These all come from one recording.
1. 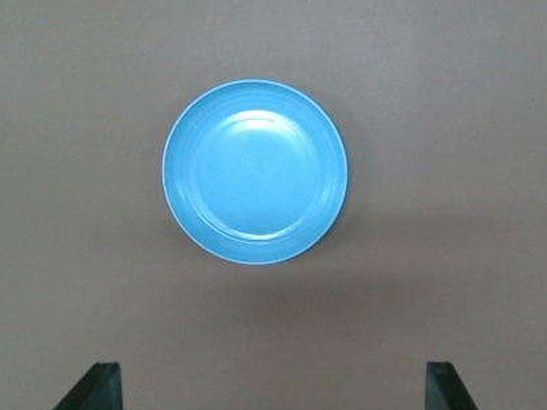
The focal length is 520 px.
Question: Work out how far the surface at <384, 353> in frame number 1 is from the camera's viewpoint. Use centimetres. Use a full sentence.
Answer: The surface at <384, 353> in frame number 1 lies at roughly 59.4 cm from the camera.

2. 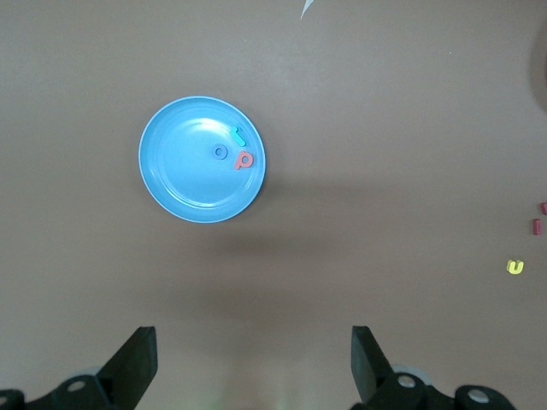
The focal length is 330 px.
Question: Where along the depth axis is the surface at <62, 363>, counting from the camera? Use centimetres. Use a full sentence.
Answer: Relative to the camera, the surface at <62, 363> sits at a depth of 64.4 cm.

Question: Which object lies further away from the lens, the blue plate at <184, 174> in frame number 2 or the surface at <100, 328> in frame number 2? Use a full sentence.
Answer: Between the blue plate at <184, 174> in frame number 2 and the surface at <100, 328> in frame number 2, the greater distance from the camera belongs to the surface at <100, 328> in frame number 2.

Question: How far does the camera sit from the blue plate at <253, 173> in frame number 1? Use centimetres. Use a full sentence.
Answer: The blue plate at <253, 173> in frame number 1 has a depth from the camera of 56.8 cm.

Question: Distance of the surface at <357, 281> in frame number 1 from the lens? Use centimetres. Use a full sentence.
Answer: The camera sees the surface at <357, 281> in frame number 1 at a depth of 58.3 cm.

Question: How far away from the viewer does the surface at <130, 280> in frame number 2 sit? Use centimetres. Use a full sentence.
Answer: The z-distance from the camera to the surface at <130, 280> in frame number 2 is 59.6 cm.

